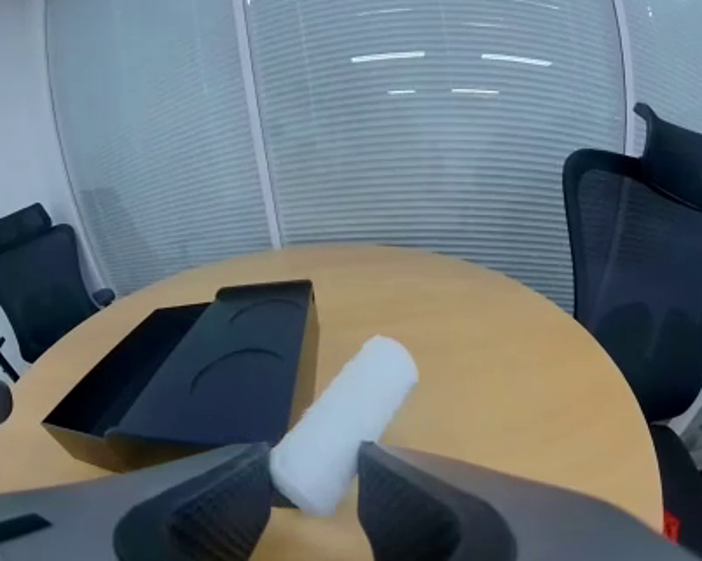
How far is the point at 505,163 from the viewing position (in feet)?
2.179

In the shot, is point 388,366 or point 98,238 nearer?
point 388,366

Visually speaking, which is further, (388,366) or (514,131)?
(514,131)

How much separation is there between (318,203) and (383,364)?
2.360 feet

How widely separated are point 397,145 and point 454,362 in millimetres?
607

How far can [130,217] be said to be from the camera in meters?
0.886

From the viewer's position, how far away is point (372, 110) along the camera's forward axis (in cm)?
66.6

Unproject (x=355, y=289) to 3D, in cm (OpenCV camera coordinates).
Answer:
(0.8, 1.6, 48.8)

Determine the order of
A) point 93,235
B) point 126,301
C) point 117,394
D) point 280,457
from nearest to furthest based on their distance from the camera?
point 280,457 < point 117,394 < point 126,301 < point 93,235

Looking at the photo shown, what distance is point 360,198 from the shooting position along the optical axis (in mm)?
760

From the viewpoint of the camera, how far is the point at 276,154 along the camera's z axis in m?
0.740

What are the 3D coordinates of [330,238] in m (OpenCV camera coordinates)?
(-0.060, -0.130, 0.818)

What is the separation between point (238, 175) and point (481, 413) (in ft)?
2.827

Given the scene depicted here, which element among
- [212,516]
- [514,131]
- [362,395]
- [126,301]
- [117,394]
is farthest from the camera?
[514,131]

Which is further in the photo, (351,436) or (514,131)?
(514,131)

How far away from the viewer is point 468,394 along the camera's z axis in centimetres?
24.6

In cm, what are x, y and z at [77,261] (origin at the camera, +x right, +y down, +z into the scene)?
(-130.1, -14.5, 89.3)

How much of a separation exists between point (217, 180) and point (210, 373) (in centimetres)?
79.5

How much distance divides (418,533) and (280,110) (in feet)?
2.868

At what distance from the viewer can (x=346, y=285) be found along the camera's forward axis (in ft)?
1.665

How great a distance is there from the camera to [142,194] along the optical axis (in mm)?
838

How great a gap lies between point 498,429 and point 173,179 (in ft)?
3.565

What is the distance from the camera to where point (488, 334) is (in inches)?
13.28
